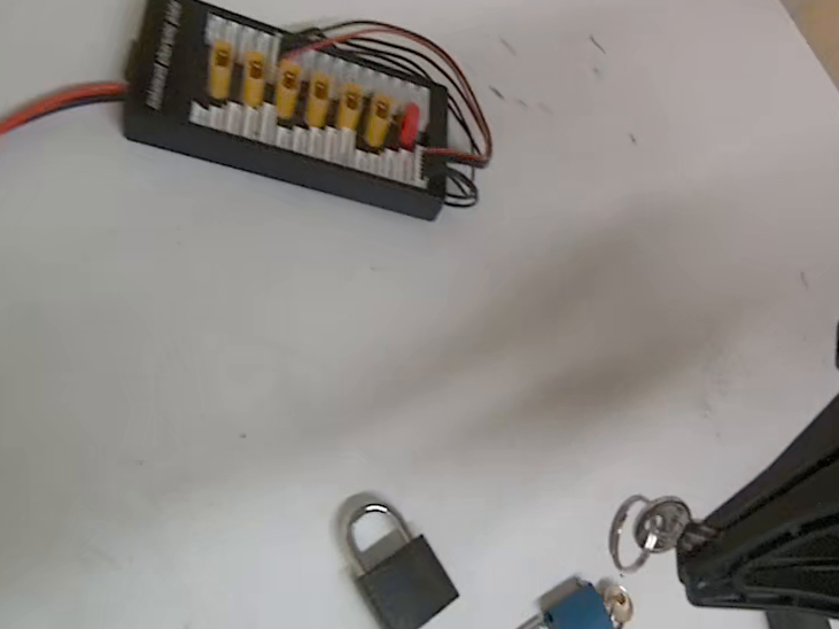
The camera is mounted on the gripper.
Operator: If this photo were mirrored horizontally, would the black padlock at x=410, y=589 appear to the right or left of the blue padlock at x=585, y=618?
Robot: right
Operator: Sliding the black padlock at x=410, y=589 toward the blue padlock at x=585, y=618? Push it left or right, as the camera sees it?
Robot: right
